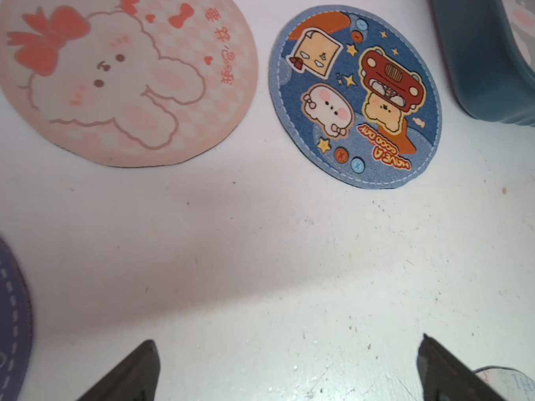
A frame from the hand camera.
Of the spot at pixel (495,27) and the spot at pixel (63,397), the spot at pixel (63,397) is lower.
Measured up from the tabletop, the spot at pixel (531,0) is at 15 mm.
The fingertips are 95 mm off the tabletop.
